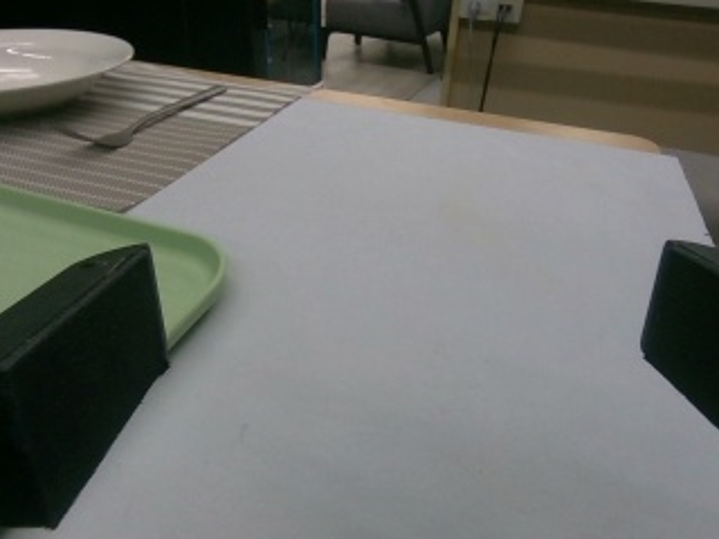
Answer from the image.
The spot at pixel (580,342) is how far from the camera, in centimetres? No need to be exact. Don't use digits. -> twenty centimetres
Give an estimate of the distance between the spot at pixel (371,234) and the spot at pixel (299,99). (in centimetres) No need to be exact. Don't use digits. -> twenty-four centimetres
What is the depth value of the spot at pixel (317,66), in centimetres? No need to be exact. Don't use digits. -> two hundred twelve centimetres
